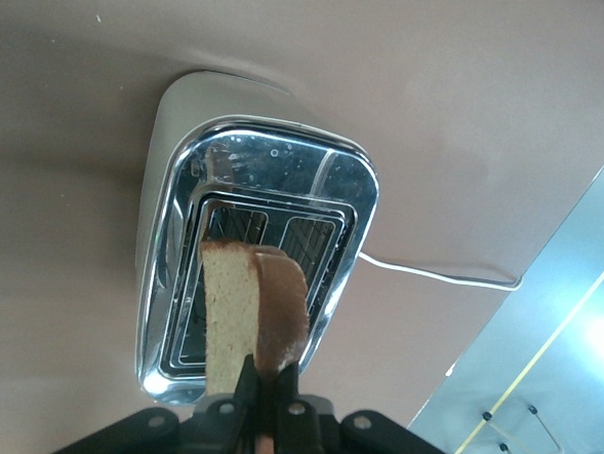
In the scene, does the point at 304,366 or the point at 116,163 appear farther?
the point at 116,163

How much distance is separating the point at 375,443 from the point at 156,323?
0.718ft

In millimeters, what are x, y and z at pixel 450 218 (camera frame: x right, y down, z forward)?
(220, -13, 587)

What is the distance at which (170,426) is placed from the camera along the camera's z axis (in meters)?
0.11

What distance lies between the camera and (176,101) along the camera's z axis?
31.1cm

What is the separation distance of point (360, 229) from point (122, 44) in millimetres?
262

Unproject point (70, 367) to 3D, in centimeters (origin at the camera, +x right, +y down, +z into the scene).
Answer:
(-29.2, 17.6, 49.1)

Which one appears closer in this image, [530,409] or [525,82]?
[525,82]

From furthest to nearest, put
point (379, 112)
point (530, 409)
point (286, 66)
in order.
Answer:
1. point (530, 409)
2. point (379, 112)
3. point (286, 66)

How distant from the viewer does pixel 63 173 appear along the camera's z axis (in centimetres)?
38.0

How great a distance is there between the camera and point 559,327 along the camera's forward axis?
2.56 metres

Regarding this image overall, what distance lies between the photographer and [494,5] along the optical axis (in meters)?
0.45

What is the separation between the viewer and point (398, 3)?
1.343 ft

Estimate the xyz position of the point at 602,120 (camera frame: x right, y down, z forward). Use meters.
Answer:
(0.447, -0.158, 0.590)

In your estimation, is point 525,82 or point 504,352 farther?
point 504,352

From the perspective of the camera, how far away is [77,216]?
404 millimetres

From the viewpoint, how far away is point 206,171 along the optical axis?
0.24 meters

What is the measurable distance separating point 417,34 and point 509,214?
33.5 centimetres

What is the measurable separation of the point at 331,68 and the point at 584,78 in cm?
37.2

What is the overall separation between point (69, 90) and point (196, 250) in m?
0.21

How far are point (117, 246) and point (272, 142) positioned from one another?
0.28 meters

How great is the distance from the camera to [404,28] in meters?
0.42

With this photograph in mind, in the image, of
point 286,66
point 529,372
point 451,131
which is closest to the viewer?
point 286,66
